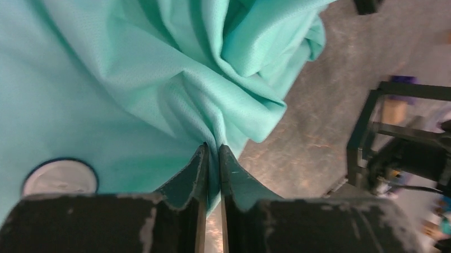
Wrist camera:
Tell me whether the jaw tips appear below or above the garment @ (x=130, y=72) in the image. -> below
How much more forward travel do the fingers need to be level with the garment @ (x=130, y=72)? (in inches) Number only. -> 1.2
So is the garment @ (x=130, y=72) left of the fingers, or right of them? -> left
